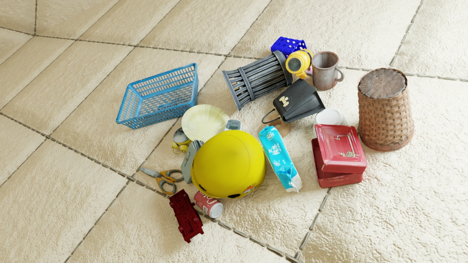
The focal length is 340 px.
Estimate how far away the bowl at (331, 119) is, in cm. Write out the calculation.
Edge pixels: (313, 134), (348, 121)
Actual size across the line of sight ≈ 11.5 cm
Size in the image = √((348 − 313)² + (134 − 121)²) = 37 px
Depth = focal length × actual size ÷ size in the image = 340 × 11.5 ÷ 37 = 105.7 cm
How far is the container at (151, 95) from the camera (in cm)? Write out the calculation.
Edge pixels: (118, 112), (197, 86)
Actual size across the line of sight ≈ 36.3 cm
Size in the image = √((197 − 118)² + (112 − 86)²) = 83 px
Depth = focal length × actual size ÷ size in the image = 340 × 36.3 ÷ 83 = 148.7 cm
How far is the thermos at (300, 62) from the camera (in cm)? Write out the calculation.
Edge pixels: (305, 49), (296, 76)
Actual size across the line of sight ≈ 10.2 cm
Size in the image = √((305 − 296)² + (76 − 49)²) = 28 px
Depth = focal length × actual size ÷ size in the image = 340 × 10.2 ÷ 28 = 123.9 cm
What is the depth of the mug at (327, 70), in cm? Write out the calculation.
Edge pixels: (327, 51), (327, 90)
Actual size across the line of sight ≈ 13.5 cm
Size in the image = 90 − 51 = 39 px
Depth = focal length × actual size ÷ size in the image = 340 × 13.5 ÷ 39 = 117.7 cm
